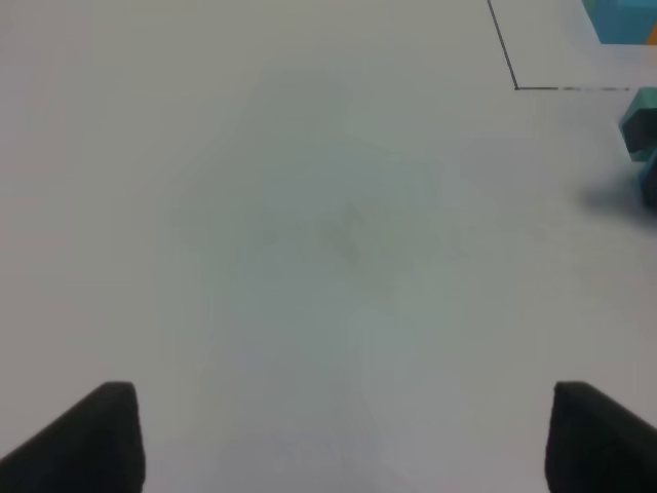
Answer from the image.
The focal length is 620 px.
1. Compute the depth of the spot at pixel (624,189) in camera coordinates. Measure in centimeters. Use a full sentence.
The distance between the lens and the spot at pixel (624,189) is 47 centimeters.
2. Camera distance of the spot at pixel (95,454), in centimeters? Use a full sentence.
The spot at pixel (95,454) has a depth from the camera of 10 centimeters.
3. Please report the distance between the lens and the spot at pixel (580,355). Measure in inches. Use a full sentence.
Along the camera's viewing axis, the spot at pixel (580,355) is 15 inches out.
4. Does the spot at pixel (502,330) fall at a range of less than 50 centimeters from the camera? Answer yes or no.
yes
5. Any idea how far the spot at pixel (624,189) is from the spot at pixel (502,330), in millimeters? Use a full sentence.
distance from the spot at pixel (624,189) to the spot at pixel (502,330) is roughly 164 millimeters
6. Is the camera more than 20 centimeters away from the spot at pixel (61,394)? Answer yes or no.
yes
